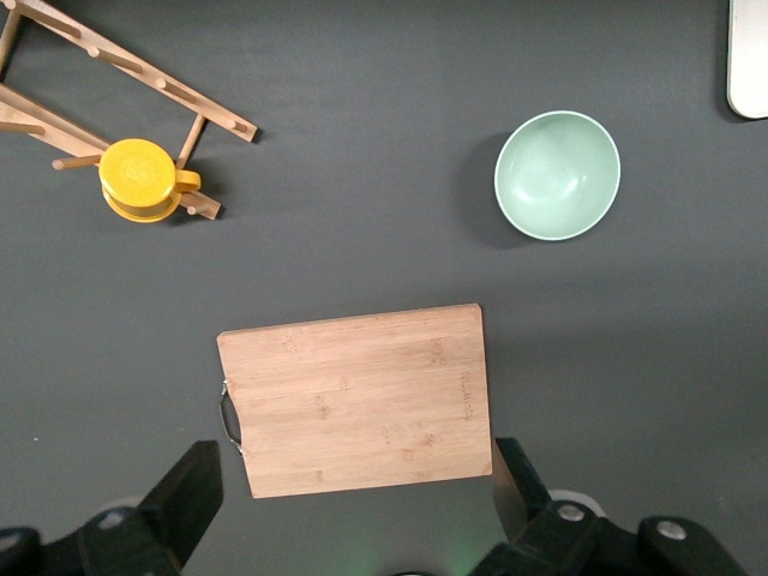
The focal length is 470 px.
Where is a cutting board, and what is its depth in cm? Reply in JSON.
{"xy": [364, 401], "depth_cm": 59.9}
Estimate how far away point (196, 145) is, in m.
0.54
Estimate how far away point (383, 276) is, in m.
0.57
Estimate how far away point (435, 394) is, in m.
0.60
